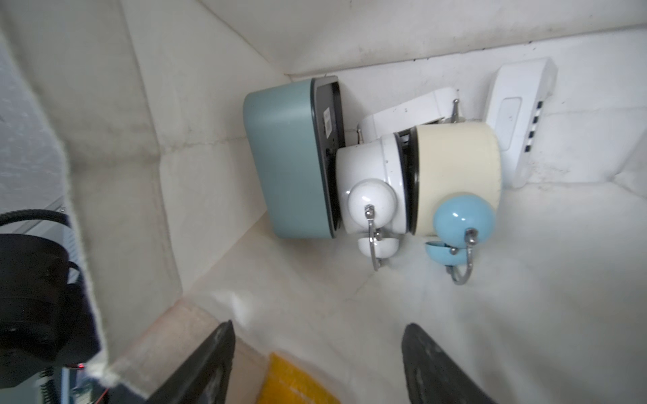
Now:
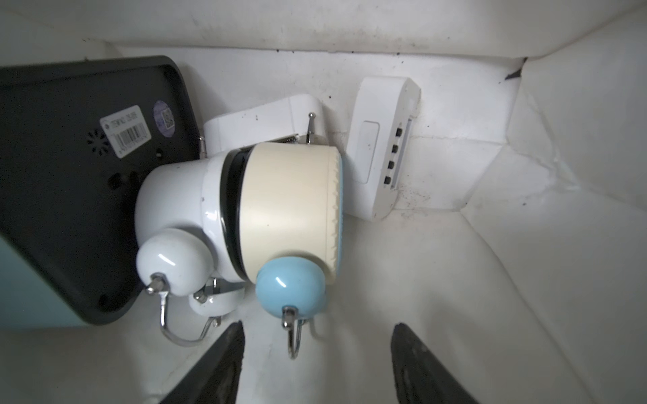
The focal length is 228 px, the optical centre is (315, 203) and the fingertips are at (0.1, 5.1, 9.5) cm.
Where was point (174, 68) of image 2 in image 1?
[338, 84]
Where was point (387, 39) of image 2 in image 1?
[523, 30]
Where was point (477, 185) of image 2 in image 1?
[632, 153]
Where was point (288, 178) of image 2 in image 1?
[456, 142]
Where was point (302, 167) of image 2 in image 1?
[465, 134]
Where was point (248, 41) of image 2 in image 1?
[394, 56]
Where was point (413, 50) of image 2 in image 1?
[548, 35]
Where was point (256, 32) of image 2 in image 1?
[403, 48]
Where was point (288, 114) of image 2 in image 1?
[434, 104]
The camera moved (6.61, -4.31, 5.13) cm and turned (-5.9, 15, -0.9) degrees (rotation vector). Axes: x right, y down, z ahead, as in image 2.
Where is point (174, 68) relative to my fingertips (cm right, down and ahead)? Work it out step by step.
In image 1: (338, 84)
Lens distortion: small
Without the rotation = (338, 84) rotated by (5.9, -15, 0.9) degrees = (280, 51)
Shift in x = 280 − 174 = 106 px
Pixels from centre = 280 − 315 = -35 px
Depth = (focal length × move right − pixels from centre × move ahead) ÷ shift = (228 × 6.61 − (-35) × 5.13) ÷ 106 = (1507.08 − (-179.55)) ÷ 106 = 1686.63 ÷ 106 = 15.9 cm
Right of the camera ≈ -9.9 cm
Down from the camera ≈ -8.8 cm
From the fingertips = (right, down, depth) − fingertips = (-9.9, -8.8, 15.9) − (0.1, 5.1, 9.5) = (-10.0, -13.9, 6.4) cm
Between the fingers? no
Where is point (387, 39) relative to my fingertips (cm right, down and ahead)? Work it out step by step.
In image 1: (523, 30)
Lens distortion: small
Without the rotation = (523, 30) rotated by (5.9, -15, 0.9) degrees = (446, 29)
Shift in x = 446 − 387 = 59 px
Pixels from centre = 446 − 315 = 131 px
Depth = (focal length × move right − pixels from centre × move ahead) ÷ shift = (228 × 6.61 − 131 × 5.13) ÷ 59 = (1507.08 − 672.03) ÷ 59 = 835.05 ÷ 59 = 14.2 cm
Right of the camera ≈ 4.5 cm
Down from the camera ≈ -9.6 cm
From the fingertips = (right, down, depth) − fingertips = (4.5, -9.6, 14.2) − (0.1, 5.1, 9.5) = (4.4, -14.7, 4.7) cm
Between the fingers? no
